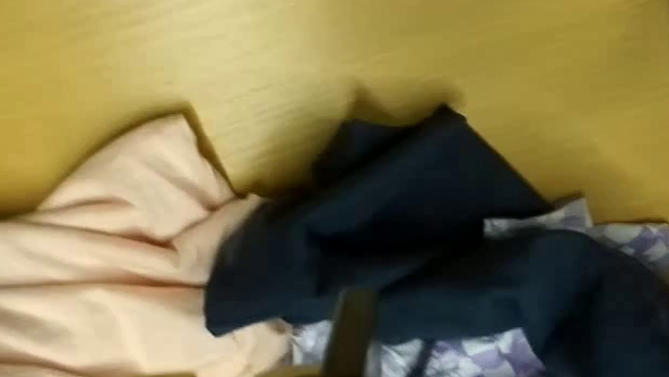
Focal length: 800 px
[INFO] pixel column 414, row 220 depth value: 14.6 in
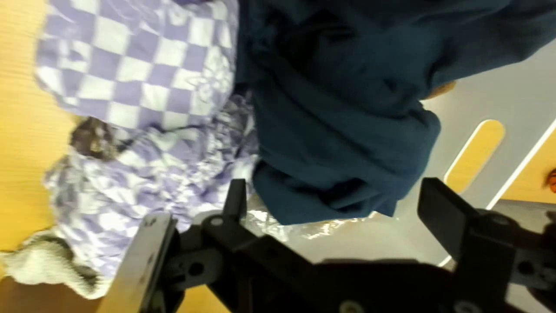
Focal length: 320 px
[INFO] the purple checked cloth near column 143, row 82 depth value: 7.7 in
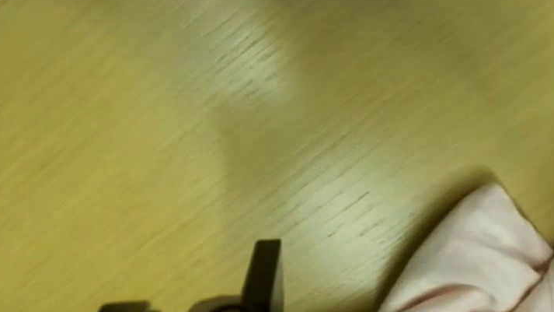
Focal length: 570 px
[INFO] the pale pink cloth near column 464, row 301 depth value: 9.3 in
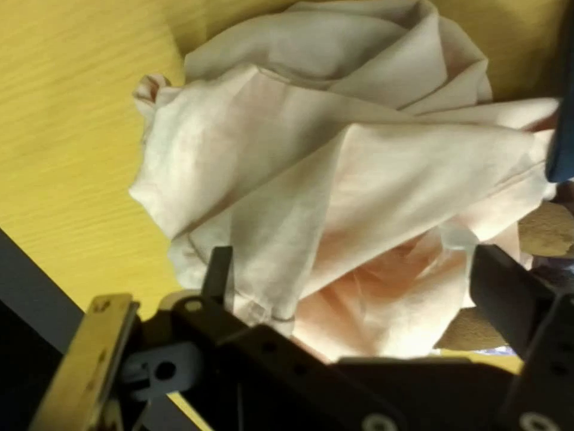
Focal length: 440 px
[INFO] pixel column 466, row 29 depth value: 9.1 in
